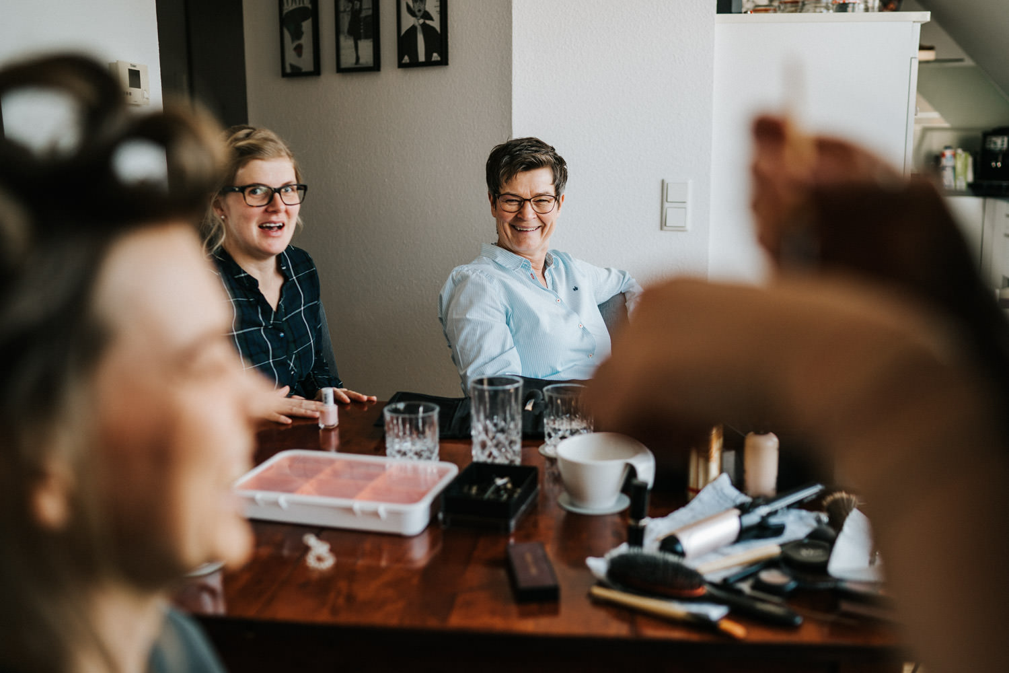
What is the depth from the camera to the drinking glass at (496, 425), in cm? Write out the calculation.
Edge pixels: (496, 376), (496, 463)
Physical size parallel to the image plane ≈ 16.3 cm
Size in pixels = 463 − 376 = 87 px
Focal length ≈ 790 px
Depth = focal length × physical size ÷ size in pixels = 790 × 16.3 ÷ 87 = 148.0 cm
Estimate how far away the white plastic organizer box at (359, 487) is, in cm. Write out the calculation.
Edge pixels: (238, 483), (433, 500)
Physical size parallel to the image plane ≈ 32.4 cm
Size in pixels = √((433 − 238)² + (500 − 483)²) = 196 px
Depth = focal length × physical size ÷ size in pixels = 790 × 32.4 ÷ 196 = 130.6 cm
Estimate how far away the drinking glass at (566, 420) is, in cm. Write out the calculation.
Edge pixels: (554, 384), (554, 458)
Physical size parallel to the image plane ≈ 14.7 cm
Size in pixels = 458 − 384 = 74 px
Depth = focal length × physical size ÷ size in pixels = 790 × 14.7 ÷ 74 = 156.9 cm
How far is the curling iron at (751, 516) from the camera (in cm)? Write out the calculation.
Edge pixels: (663, 551), (825, 487)
Physical size parallel to the image plane ≈ 25.5 cm
Size in pixels = √((825 − 663)² + (551 − 487)²) = 174 px
Depth = focal length × physical size ÷ size in pixels = 790 × 25.5 ÷ 174 = 115.8 cm
